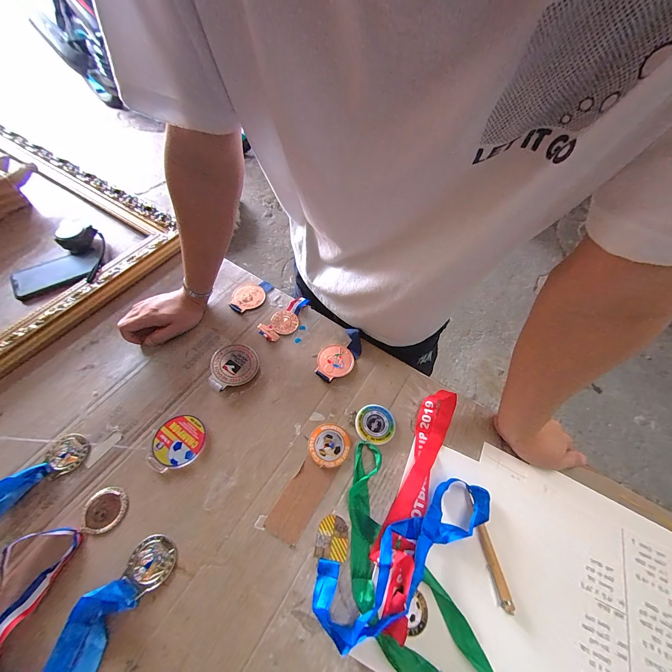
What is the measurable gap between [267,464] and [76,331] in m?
0.42

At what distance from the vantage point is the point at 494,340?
4.759 feet

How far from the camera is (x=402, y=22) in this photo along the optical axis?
0.16 metres

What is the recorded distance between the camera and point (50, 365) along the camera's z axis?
473 millimetres

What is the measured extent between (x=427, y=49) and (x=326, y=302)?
399 millimetres

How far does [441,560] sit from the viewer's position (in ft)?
1.16

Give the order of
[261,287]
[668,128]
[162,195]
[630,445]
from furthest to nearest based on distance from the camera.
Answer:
[162,195]
[630,445]
[261,287]
[668,128]

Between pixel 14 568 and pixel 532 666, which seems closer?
pixel 532 666

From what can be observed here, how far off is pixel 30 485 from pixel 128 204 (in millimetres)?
576

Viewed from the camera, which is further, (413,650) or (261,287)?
(261,287)

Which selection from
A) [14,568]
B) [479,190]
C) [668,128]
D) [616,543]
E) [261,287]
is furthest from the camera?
[261,287]

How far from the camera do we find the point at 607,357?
0.842 ft

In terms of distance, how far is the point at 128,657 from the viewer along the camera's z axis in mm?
303

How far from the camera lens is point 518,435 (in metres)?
0.39

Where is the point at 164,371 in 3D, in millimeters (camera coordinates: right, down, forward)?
(-282, 59, 469)

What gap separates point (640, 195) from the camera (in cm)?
17.1

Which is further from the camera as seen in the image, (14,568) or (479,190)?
(14,568)

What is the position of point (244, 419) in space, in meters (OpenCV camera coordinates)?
(-0.143, 0.131, 0.443)

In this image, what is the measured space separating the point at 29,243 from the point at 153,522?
745mm

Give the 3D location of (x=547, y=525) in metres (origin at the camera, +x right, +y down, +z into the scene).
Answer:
(0.282, 0.252, 0.380)

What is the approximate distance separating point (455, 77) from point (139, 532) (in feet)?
1.78

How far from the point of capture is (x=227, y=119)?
0.27 m

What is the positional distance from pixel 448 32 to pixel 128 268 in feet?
2.01
